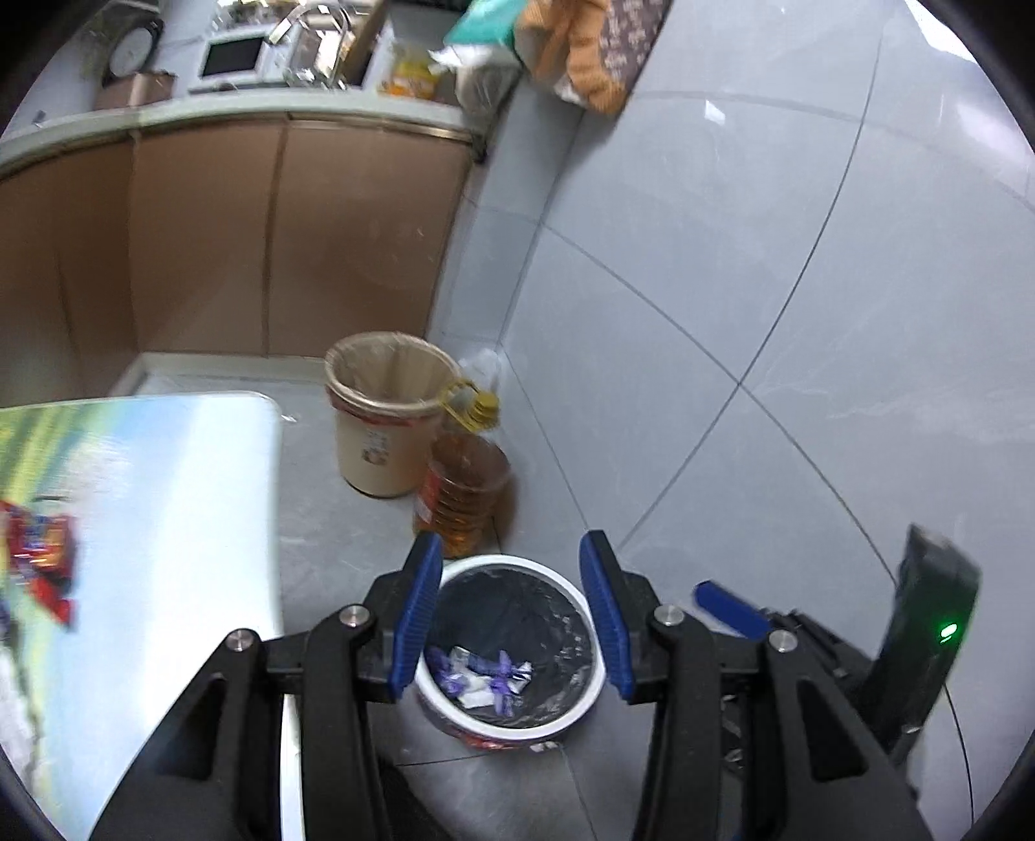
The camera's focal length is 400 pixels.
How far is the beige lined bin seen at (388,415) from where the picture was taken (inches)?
26.3 inches
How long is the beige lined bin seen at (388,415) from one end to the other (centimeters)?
35.8 centimeters
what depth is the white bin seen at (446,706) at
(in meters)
0.340 meters
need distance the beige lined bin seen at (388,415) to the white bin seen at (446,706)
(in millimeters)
480 millimeters
